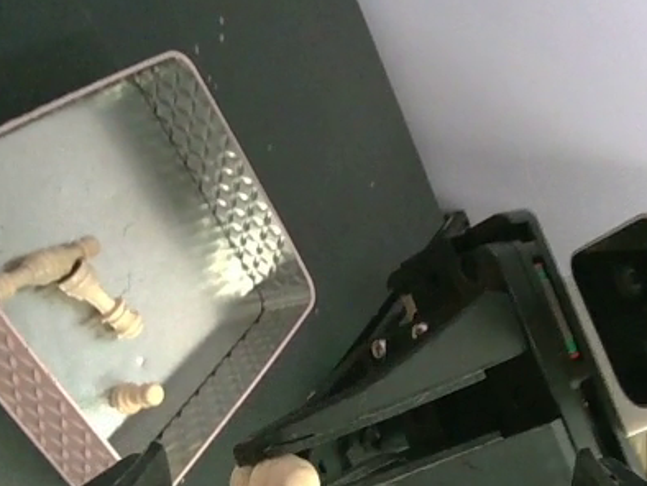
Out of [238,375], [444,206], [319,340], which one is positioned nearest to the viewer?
[238,375]

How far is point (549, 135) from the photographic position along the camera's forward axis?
2.145 feet

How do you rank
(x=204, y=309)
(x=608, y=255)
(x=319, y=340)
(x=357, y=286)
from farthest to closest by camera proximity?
1. (x=357, y=286)
2. (x=319, y=340)
3. (x=204, y=309)
4. (x=608, y=255)

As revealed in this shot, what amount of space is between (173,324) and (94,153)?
0.341 ft

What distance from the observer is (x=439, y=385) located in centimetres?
16.1

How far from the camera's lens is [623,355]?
0.500 feet

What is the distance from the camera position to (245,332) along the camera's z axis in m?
0.417

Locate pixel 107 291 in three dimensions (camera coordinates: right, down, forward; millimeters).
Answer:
(-113, 26, 346)

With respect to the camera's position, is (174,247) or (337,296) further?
(337,296)

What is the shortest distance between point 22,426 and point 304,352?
212 millimetres

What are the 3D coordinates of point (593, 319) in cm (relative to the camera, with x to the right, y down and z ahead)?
(6.9, 1.9, 15.9)

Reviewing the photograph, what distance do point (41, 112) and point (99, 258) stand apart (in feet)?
0.288

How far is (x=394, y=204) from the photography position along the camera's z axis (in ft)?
2.049

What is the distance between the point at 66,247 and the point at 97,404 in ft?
0.263

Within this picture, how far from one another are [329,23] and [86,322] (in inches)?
14.64

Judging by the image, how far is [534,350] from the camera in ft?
0.558

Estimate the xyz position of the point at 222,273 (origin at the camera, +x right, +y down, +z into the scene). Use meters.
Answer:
(-0.064, 0.020, 0.417)

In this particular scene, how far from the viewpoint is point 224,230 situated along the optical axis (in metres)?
0.423

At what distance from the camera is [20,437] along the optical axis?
29.7cm

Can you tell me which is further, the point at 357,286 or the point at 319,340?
the point at 357,286

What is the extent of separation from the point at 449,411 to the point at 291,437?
67 mm

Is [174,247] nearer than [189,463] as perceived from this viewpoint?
No

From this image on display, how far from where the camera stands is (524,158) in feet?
2.219
